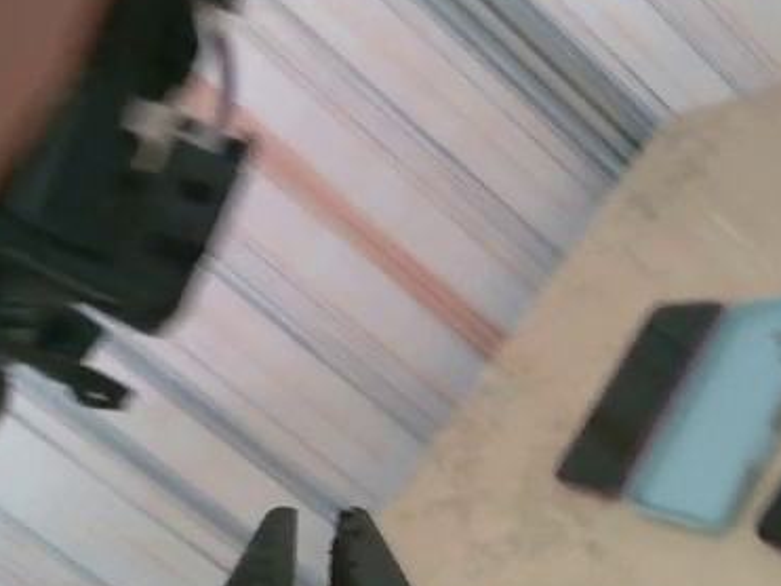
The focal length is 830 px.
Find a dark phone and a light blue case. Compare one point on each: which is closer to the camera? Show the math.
Dark phone: pixel (598, 462), depth ≈ 52.3 cm
Light blue case: pixel (716, 437), depth ≈ 45.6 cm
Depths: 45.6 < 52.3
Closer to the camera: light blue case
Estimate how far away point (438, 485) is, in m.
0.69
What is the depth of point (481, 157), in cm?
83.1
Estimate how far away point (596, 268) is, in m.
0.72
